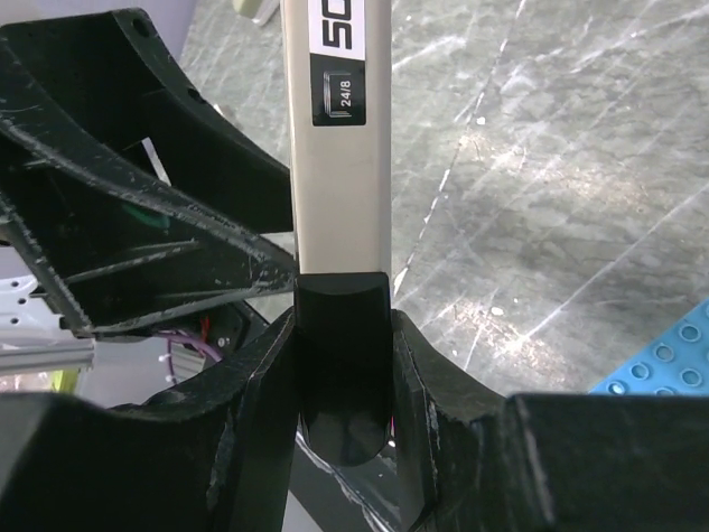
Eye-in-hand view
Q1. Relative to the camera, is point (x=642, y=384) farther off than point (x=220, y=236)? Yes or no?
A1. yes

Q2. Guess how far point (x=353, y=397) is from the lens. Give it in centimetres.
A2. 12.6

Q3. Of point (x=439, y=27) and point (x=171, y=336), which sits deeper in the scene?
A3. point (x=171, y=336)

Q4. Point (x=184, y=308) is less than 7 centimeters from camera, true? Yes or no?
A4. no

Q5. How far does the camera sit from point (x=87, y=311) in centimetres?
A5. 15.7

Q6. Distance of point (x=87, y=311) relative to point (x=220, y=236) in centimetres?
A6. 5.7

